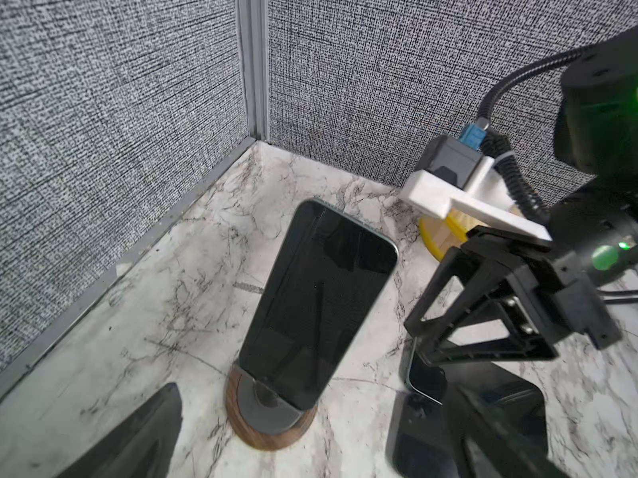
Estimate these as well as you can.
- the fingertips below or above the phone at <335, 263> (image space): below
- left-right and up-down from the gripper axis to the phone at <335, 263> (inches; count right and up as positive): [0.7, 0.1]
